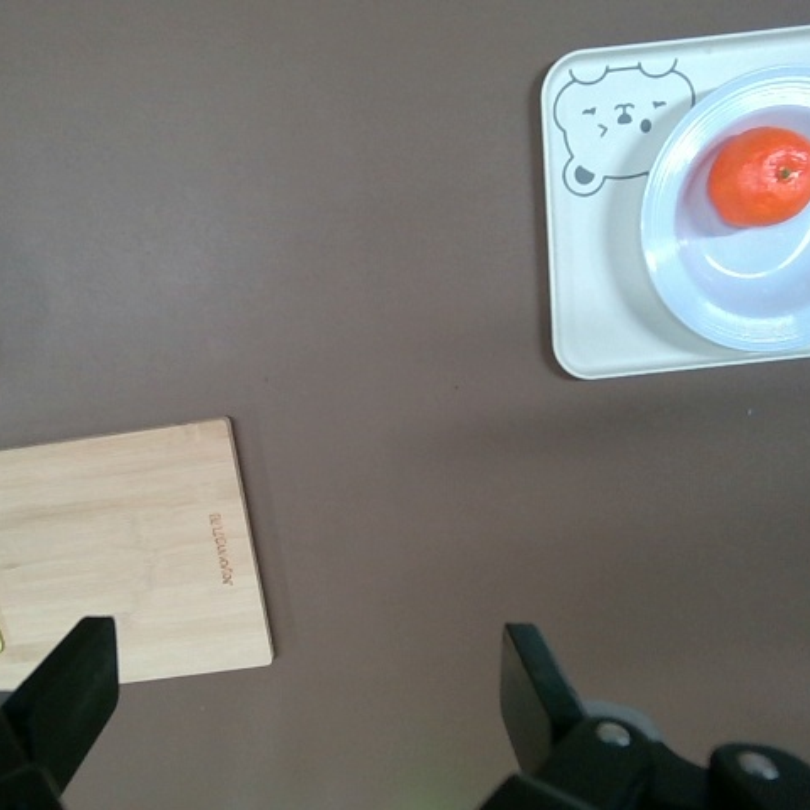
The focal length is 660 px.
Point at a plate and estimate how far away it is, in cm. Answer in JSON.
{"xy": [775, 287], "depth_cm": 56.0}
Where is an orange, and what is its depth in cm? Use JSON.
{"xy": [768, 167], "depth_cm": 49.5}
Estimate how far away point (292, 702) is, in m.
0.636
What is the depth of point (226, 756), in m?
0.648
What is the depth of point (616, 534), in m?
0.603
